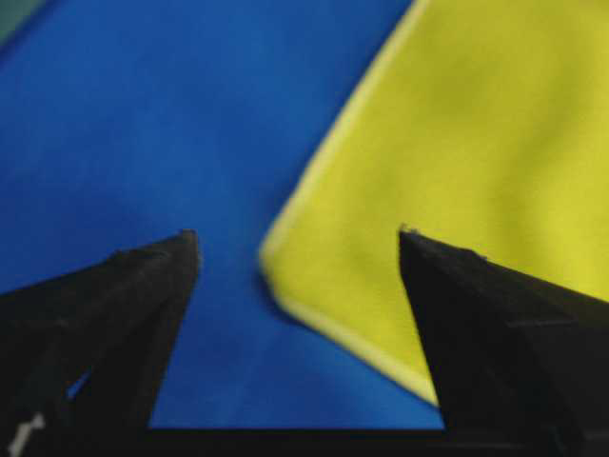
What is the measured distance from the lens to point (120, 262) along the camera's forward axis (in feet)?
0.389

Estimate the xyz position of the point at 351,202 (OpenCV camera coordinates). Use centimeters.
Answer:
(2.1, -0.8, 22.2)

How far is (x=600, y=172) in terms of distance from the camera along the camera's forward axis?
22.3 cm

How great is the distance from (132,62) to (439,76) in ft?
0.420

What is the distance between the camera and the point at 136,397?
120 millimetres

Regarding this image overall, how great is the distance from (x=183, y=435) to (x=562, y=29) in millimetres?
243

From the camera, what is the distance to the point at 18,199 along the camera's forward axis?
0.231 m

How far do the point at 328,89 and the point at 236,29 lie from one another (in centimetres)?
5.2

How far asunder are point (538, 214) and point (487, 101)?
2.02 inches

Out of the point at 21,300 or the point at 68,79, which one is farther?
the point at 68,79

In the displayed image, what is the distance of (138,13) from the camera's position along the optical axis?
0.878ft

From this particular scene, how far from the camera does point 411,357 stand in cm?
19.7

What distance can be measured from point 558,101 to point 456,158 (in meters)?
0.049

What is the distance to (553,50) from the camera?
0.247m

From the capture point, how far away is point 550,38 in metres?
0.250

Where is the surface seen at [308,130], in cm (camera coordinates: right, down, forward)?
(0.6, -3.7, 23.7)

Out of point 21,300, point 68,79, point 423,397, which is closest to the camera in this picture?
point 21,300

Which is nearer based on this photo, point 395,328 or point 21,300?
point 21,300

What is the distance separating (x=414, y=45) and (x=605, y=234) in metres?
0.106

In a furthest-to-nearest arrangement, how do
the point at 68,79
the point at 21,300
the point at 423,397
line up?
the point at 68,79 → the point at 423,397 → the point at 21,300

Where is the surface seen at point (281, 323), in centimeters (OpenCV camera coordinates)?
(-0.4, 3.3, 20.5)

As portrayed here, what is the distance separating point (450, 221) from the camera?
21.8 centimetres
